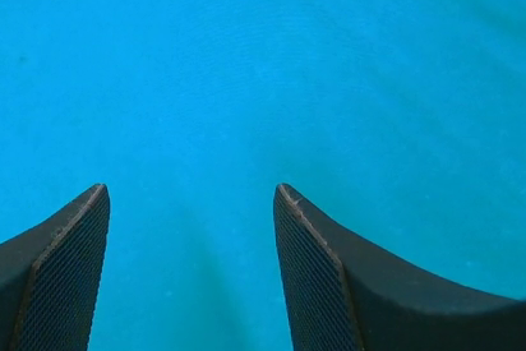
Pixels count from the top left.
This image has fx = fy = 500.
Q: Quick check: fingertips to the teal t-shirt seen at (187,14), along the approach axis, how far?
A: 16.5 cm
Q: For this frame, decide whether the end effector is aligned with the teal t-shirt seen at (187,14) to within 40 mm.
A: no
